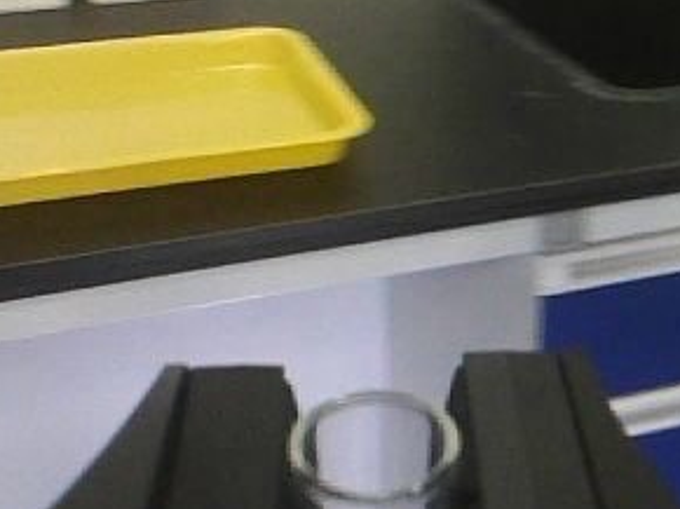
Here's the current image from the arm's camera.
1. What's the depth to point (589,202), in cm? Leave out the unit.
84.1
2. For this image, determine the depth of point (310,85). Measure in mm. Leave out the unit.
957
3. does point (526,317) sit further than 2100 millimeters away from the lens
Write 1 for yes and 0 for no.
0
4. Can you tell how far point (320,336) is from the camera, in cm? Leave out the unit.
110.4
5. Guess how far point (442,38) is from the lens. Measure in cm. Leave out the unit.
110.9
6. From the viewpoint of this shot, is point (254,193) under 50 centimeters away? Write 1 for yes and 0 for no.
0
